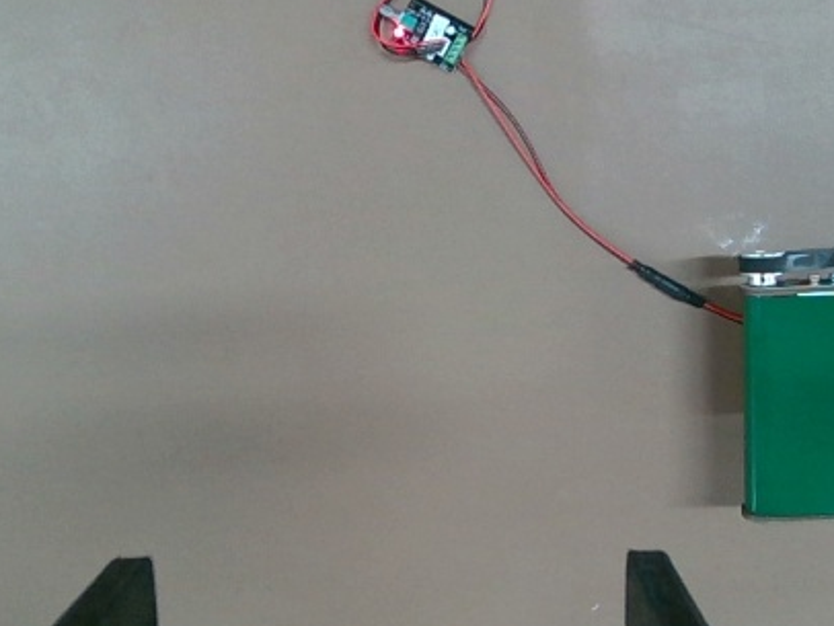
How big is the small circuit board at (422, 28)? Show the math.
True span ≈ 5.0 cm
Opposite edges: (399, 16), (462, 50)
Span in the image = √((462 − 399)² + (50 − 16)²) = 72 px
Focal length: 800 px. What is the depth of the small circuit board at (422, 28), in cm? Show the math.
Depth = focal length × true span / span in the image = 800 × 5.0 / 72 = 55.6 cm
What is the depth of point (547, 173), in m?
0.57
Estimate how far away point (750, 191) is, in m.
0.57
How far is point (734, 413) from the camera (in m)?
0.59
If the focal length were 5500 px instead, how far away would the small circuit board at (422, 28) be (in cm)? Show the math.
Depth = focal length × true span / span in the image = 5500 × 5.0 / 72 = 381.9 cm
